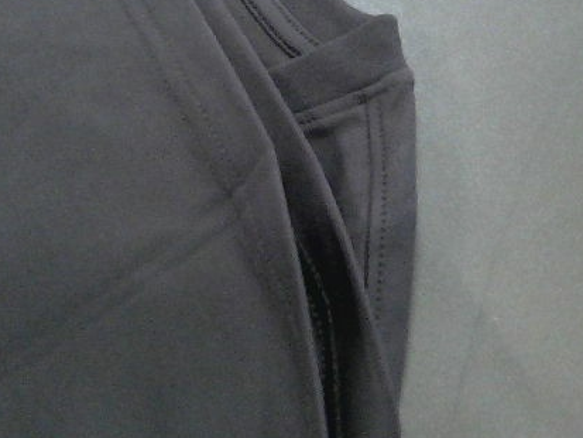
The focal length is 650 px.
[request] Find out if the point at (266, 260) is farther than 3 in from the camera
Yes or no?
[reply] yes
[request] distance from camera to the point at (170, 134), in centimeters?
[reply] 19.4 cm.
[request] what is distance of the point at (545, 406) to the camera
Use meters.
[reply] Estimated at 0.164 m.
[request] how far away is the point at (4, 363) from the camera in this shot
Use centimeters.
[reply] Roughly 17.7 cm from the viewpoint.
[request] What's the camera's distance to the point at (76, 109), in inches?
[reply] It's about 7.8 in away.
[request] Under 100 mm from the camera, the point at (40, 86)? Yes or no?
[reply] no
